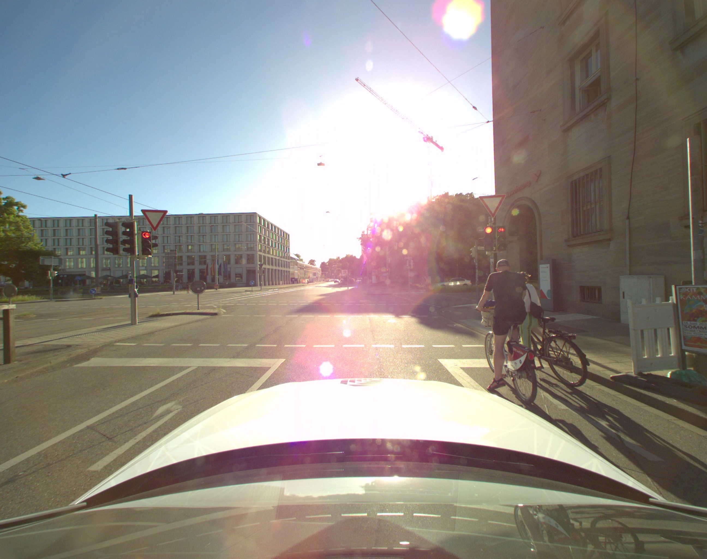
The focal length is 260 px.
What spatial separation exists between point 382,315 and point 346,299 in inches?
353

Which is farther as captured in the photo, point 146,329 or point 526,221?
point 526,221

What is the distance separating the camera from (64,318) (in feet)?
39.6

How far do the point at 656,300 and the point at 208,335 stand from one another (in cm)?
929

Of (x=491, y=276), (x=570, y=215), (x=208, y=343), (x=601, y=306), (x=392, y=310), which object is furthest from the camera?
(x=392, y=310)

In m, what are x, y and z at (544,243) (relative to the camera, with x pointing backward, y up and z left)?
(-10.70, 1.38, -7.52)

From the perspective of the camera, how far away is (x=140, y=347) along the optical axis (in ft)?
20.7

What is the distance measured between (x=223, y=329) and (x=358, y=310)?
652 centimetres

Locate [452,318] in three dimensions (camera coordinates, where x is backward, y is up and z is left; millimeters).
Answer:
(-10257, -1560, -3633)

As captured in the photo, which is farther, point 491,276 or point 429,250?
point 429,250

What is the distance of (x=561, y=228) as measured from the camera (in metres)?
9.80

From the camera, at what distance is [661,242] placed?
6542 mm

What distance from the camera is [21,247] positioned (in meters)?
37.1

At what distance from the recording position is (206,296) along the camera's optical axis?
89.5 ft

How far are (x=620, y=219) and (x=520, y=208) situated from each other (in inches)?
220

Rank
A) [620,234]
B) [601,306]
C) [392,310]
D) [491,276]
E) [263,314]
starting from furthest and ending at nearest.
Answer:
[392,310] > [263,314] > [601,306] > [620,234] > [491,276]

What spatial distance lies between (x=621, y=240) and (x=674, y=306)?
5184mm

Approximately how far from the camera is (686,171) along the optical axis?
11.8ft

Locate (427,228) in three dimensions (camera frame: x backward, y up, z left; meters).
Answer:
(-44.94, 8.24, -11.67)

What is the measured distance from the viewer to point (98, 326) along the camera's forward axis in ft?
30.0

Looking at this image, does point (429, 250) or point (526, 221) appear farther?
point (429, 250)

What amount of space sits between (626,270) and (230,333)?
1136cm

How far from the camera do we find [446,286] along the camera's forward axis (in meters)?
26.3
